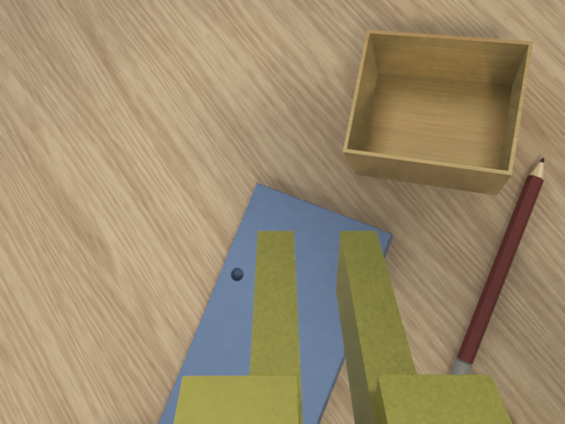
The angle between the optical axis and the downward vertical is 17 degrees.
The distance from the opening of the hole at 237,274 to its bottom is 0.6 cm.
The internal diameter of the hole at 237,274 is 0.8 cm.
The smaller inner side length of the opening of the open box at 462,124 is 6.2 cm.
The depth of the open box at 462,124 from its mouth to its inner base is 5.0 cm.
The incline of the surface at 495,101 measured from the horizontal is 0 degrees.
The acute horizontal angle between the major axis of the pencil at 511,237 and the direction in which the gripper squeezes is 67 degrees.
